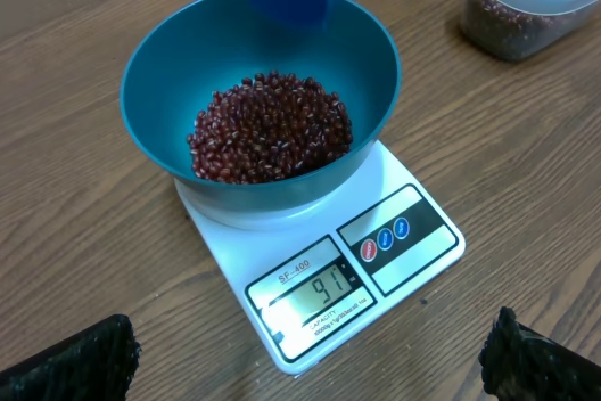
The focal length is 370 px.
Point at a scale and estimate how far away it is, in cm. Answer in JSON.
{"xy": [324, 261], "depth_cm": 24.9}
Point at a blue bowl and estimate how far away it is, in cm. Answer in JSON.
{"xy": [219, 43], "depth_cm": 27.6}
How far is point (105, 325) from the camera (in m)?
0.085
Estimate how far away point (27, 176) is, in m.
0.318
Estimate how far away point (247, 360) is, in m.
0.239
